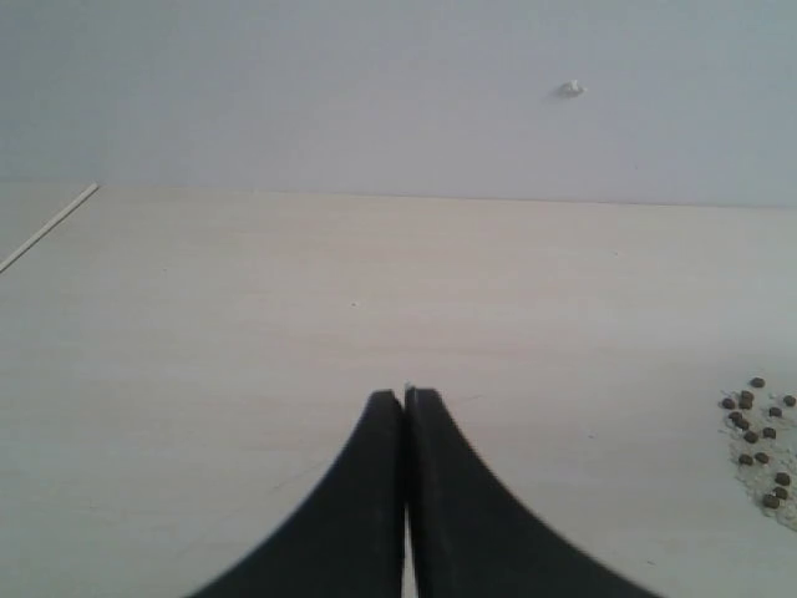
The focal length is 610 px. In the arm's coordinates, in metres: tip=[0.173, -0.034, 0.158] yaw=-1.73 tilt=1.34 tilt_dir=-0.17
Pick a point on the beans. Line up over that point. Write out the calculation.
Beans: at (752, 430)
Going straight down, the gripper lands: below the picture
Gap right in the picture ≈ 0.238 m
Gap up in the picture ≈ 0.193 m
Picture right, in the arm's axes = (cos(yaw), sin(yaw)) = (cos(-1.73), sin(-1.73)) = (-0.159, -0.987)
Picture up, in the arm's axes = (-sin(yaw), cos(yaw)) = (0.987, -0.159)
Move = gap right × picture right + gap up × picture up = 0.238 × (-0.159, -0.987) + 0.193 × (0.987, -0.159) = (0.153, -0.266) m
Goal = tip + move = (0.173, -0.034) + (0.153, -0.266) = (0.326, -0.300) m
Distance to move = √(0.153² + (-0.266)²) = 0.307 m
Lined up before the move (within 0.02 m)? 0.307 ≥ 0.02, so no
